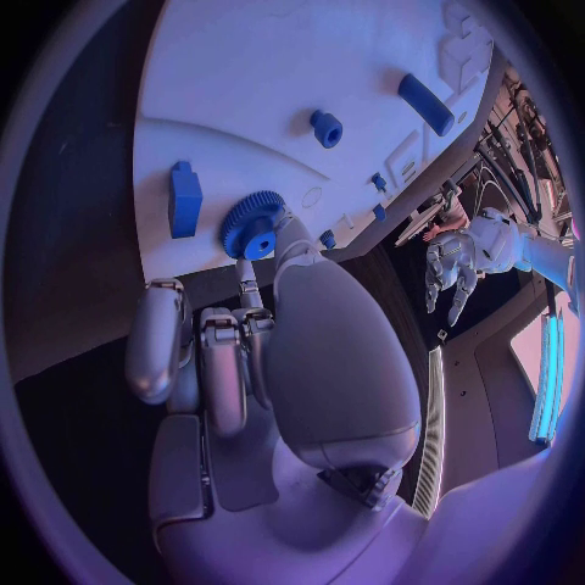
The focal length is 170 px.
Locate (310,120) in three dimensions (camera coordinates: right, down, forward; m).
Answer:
(0.011, -0.072, 0.067)

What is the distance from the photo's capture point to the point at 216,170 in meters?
0.076

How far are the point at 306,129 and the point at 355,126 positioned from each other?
0.161 ft

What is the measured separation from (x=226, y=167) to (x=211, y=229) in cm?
4.5

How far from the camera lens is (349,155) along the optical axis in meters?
0.117

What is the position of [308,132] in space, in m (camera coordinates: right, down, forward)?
(0.011, -0.071, 0.074)

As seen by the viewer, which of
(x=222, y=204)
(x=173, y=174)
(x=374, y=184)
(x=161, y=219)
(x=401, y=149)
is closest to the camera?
(x=173, y=174)

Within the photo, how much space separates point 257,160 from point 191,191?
0.048 meters

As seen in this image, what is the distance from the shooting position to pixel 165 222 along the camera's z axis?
8.1cm

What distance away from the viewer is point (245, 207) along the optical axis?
0.105m

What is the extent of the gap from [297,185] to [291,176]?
0.55 inches

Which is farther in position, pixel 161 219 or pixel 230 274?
pixel 230 274

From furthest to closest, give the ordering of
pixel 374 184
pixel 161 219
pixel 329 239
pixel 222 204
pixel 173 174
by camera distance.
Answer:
pixel 329 239, pixel 374 184, pixel 222 204, pixel 161 219, pixel 173 174

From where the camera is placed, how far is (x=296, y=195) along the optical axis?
5.32 inches

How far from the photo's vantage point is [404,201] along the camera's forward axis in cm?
33.6

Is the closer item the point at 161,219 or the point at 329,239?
the point at 161,219

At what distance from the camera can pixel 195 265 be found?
13.5cm

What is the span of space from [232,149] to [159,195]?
44mm

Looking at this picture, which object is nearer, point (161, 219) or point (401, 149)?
point (161, 219)

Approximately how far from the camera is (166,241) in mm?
94

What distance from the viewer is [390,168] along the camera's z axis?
15.9 cm

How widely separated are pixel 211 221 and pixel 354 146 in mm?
122

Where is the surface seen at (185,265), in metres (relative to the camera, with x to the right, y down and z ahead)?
(-0.089, -0.019, 0.126)
